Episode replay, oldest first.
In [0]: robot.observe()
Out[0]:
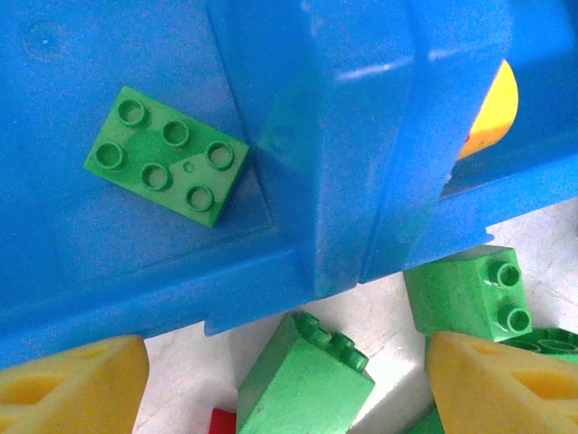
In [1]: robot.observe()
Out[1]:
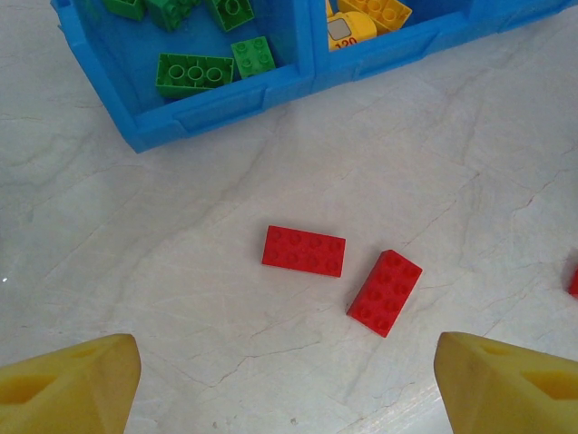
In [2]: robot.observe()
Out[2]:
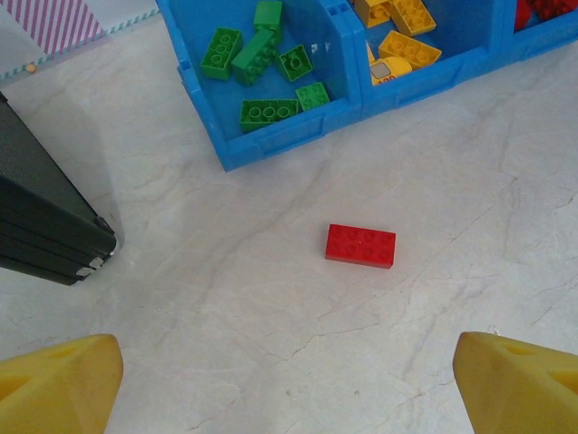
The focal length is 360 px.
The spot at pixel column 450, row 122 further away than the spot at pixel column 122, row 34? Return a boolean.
false
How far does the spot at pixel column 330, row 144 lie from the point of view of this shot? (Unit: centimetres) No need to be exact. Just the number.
40
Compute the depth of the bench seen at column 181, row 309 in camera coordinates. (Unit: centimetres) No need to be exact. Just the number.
35
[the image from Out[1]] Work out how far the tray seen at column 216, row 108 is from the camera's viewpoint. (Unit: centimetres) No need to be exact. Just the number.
27
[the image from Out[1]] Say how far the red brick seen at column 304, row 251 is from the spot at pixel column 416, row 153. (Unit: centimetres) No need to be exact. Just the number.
14
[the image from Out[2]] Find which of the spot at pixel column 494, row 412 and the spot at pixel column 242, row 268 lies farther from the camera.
spot at pixel column 242, row 268
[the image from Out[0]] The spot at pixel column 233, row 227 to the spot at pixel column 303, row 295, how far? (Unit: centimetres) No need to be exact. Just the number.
5
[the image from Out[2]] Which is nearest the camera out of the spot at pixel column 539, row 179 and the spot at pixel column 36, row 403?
spot at pixel column 36, row 403
